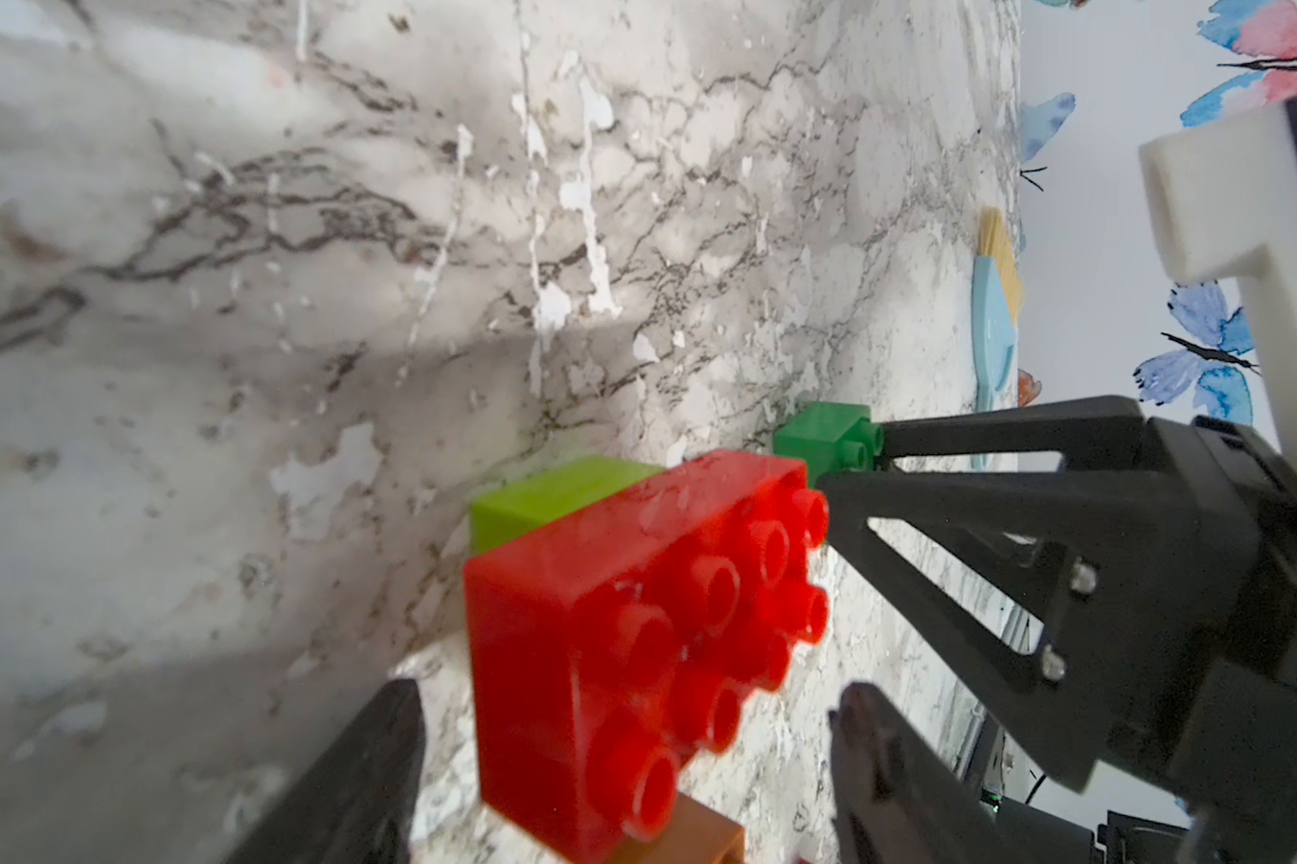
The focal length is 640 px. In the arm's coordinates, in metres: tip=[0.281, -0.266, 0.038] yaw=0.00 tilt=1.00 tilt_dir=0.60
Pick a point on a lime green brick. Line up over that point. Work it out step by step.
Lime green brick: pixel (539, 500)
Where the gripper would land: (621, 706)
Error right in the image ≈ -0.003 m
Error up in the image ≈ 0.027 m
Image right, in the arm's axes = (cos(yaw), sin(yaw)) = (cos(0.00), sin(0.00)) = (1.000, 0.000)
Image up, in the arm's axes = (-sin(yaw), cos(yaw)) = (0.000, 1.000)
Move = error right · image right + error up · image up = -0.003 · (1.000, 0.000) + 0.027 · (0.000, 1.000) = (-0.003, 0.027) m
Target = tip + move = (0.281, -0.266) + (-0.003, 0.027) = (0.278, -0.239) m
Length of the move = √((-0.003)² + 0.027²) = 0.027 m
Lined up to begin with (within 0.02 m)? 0.027 ≥ 0.02, so no
